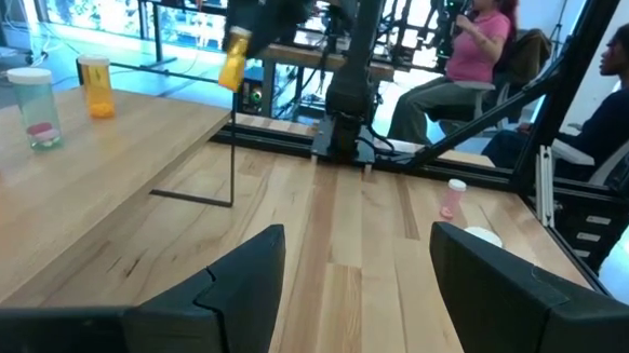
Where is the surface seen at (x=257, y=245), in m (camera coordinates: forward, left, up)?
(0.088, 0.014, -0.017)

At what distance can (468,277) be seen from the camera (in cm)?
8.1

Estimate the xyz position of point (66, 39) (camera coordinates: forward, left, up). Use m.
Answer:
(4.153, 2.895, 1.605)

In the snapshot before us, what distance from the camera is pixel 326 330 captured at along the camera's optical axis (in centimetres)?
35.3

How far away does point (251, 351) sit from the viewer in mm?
75

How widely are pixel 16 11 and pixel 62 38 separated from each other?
0.433 metres

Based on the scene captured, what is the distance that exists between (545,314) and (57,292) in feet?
1.405

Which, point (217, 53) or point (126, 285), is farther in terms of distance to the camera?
point (217, 53)

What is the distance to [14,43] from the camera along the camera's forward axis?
12.121 ft

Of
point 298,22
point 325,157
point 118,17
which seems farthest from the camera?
point 118,17

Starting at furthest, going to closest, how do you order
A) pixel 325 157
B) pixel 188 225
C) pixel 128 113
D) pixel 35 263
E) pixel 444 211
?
1. pixel 325 157
2. pixel 444 211
3. pixel 188 225
4. pixel 128 113
5. pixel 35 263

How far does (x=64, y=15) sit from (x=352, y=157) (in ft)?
16.215

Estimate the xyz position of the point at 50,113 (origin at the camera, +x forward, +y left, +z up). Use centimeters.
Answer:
(29.6, 21.9, 5.2)

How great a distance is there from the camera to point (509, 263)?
0.074 meters

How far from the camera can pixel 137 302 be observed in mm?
354

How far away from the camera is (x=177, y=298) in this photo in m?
0.062

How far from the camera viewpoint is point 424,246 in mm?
498

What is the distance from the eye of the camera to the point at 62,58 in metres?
3.720

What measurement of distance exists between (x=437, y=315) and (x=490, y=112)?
419mm

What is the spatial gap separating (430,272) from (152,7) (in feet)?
14.883

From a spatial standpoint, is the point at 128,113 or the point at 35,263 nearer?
the point at 35,263

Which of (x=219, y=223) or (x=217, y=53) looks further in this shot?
(x=217, y=53)

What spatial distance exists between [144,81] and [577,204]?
375.3cm
